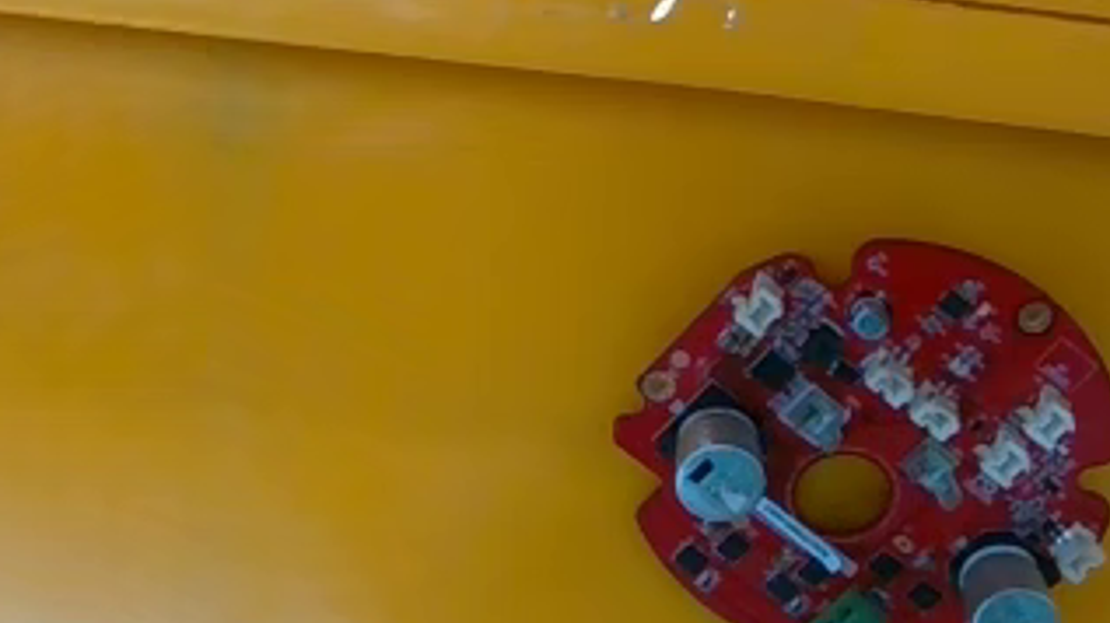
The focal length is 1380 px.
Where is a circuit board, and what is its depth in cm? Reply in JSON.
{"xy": [968, 404], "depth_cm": 25.4}
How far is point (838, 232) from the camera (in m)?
0.257
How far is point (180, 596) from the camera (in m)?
0.276
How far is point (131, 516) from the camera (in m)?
0.271
